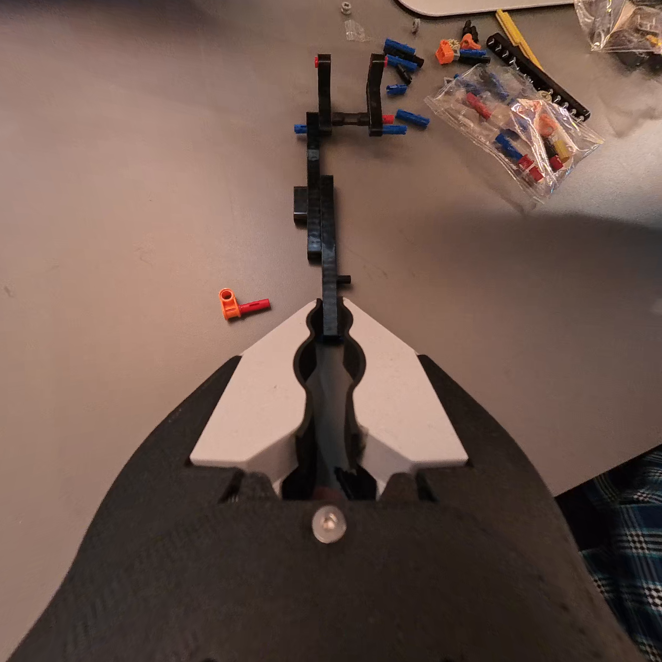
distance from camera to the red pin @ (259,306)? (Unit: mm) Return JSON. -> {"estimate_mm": 147}
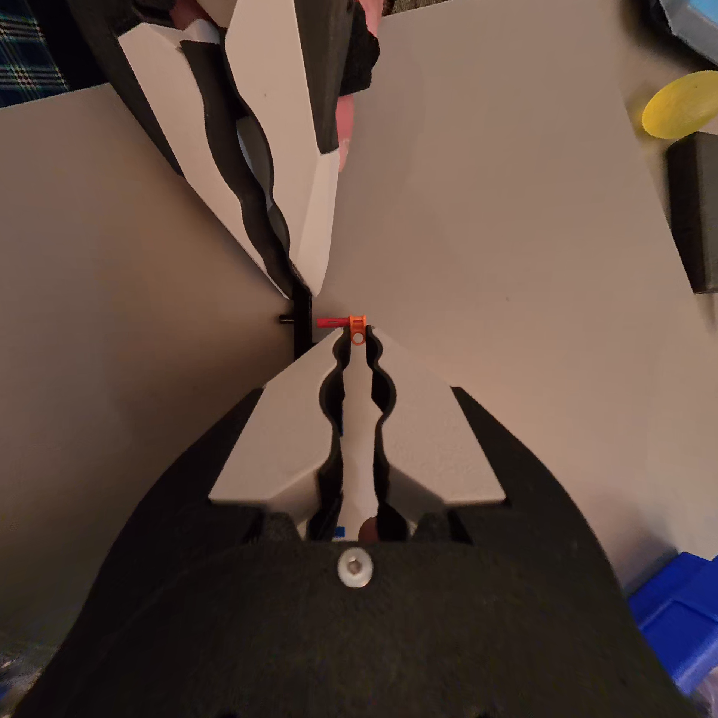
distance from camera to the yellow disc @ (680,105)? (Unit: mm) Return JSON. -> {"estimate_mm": 231}
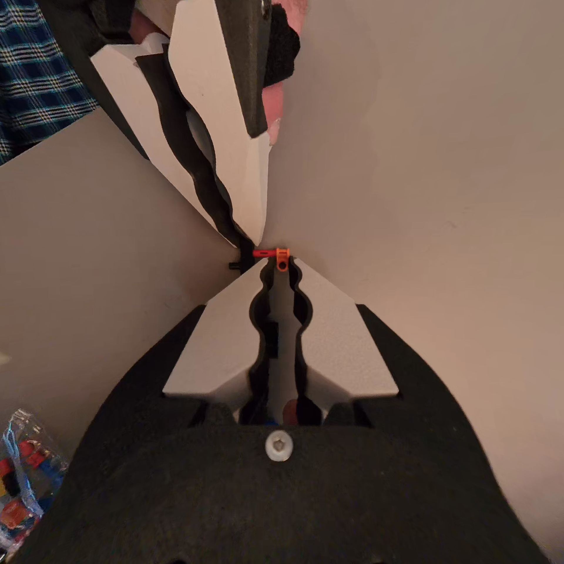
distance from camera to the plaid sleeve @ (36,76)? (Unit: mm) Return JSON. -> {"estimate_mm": 200}
